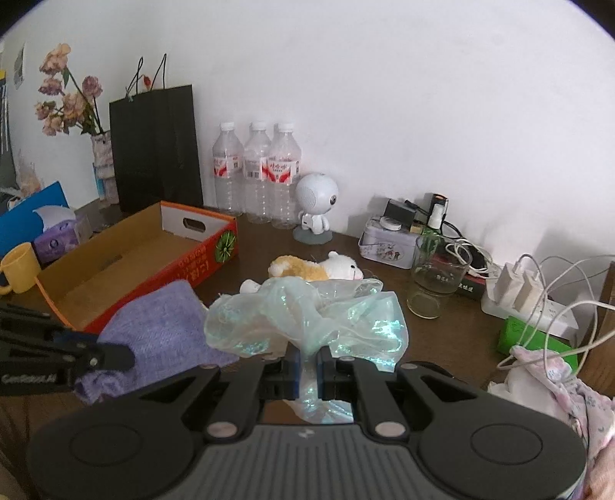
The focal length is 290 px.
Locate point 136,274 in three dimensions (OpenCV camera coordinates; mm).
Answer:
(-317, -5, 462)

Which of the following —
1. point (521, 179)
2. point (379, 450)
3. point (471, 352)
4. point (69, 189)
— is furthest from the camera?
point (69, 189)

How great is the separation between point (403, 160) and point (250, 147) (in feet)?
1.021

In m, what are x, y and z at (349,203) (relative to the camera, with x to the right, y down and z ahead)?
(0.088, -0.155, 0.580)

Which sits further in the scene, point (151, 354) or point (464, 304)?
point (464, 304)

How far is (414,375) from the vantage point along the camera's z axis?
78 millimetres

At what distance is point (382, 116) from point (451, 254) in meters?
0.278

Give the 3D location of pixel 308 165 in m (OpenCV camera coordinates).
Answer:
(0.002, -0.234, 0.567)

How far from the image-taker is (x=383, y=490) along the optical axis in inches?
1.49

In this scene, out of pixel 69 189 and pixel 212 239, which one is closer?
pixel 212 239

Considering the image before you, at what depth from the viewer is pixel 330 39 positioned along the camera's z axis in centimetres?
39.7

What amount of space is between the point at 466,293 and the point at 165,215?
2.082 ft

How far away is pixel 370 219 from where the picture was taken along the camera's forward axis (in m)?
0.539

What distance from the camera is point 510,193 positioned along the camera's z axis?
0.425m

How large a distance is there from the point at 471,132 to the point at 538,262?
11.96 inches

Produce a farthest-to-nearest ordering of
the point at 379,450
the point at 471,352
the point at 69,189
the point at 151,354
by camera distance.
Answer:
the point at 69,189 → the point at 471,352 → the point at 151,354 → the point at 379,450

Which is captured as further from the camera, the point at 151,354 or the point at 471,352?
the point at 471,352

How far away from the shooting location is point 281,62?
1.494 feet

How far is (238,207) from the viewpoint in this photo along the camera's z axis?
0.655 metres

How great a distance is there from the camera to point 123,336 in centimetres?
17.7

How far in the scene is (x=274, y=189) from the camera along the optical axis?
57.1 cm

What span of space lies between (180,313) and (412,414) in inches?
7.38

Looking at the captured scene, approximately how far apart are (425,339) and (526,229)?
1.078 feet
